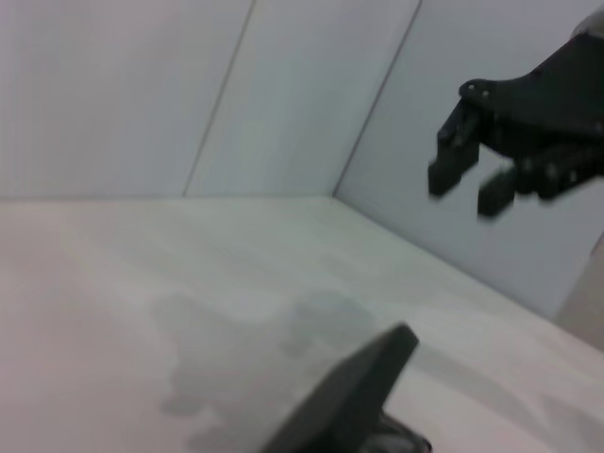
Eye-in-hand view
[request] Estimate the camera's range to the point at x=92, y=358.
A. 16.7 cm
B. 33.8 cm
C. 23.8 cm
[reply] B. 33.8 cm
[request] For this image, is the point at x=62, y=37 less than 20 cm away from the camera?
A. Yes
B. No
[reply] B. No
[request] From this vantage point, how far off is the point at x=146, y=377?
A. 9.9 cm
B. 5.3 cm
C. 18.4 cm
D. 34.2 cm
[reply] D. 34.2 cm
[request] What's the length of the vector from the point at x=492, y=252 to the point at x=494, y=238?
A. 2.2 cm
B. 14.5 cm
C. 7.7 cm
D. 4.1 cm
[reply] A. 2.2 cm
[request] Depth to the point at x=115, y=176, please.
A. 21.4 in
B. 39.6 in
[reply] A. 21.4 in
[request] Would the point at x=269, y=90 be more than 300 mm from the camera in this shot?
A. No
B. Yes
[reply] B. Yes
